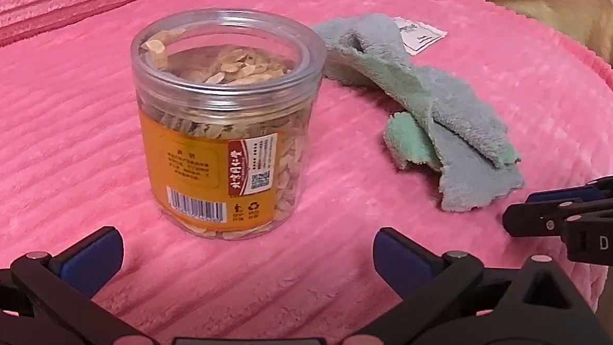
**Question:** Suppose the white label tag @ 418,35 and a cup placed at the exact middle of the image trade positions. Which way does the white label tag @ 418,35 travel, left or right?
**Answer:** Left.

**Question:** Would a small pan to the right move the white label tag @ 418,35 closer to the edge of the picture?
**Answer:** No.

